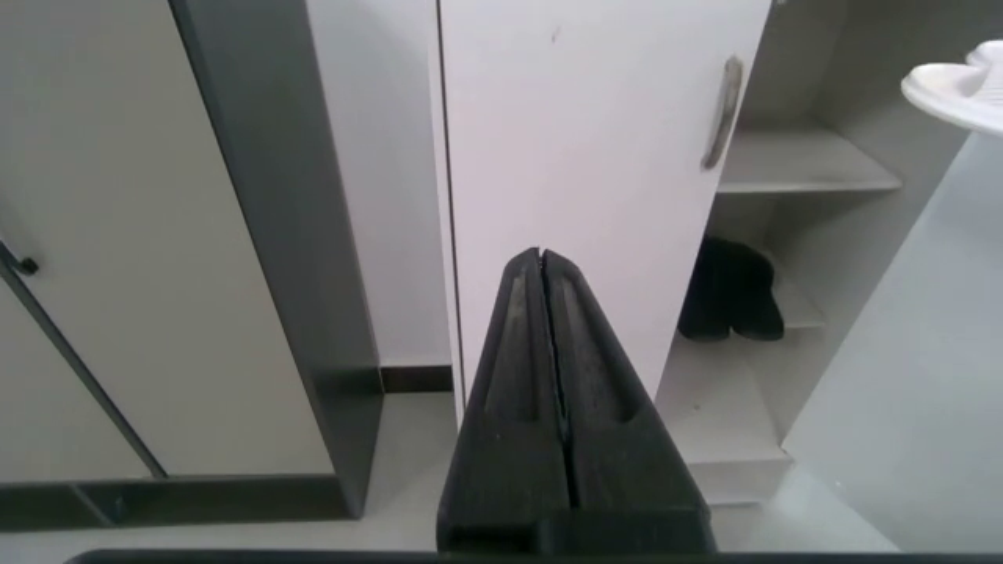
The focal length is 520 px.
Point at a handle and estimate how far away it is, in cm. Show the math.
Location: (732, 68)
Opposite edges: (712, 168), (738, 58)
Apparent span = sqrt((738 - 712)^2 + (168 - 58)^2) = 113 px
Actual span: about 8.7 cm
Depth = focal length * actual span / apparent span = 520 * 8.7 / 113 = 40.0 cm
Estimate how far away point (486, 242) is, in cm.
47.7
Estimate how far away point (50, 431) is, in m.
0.614
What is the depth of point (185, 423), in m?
0.616
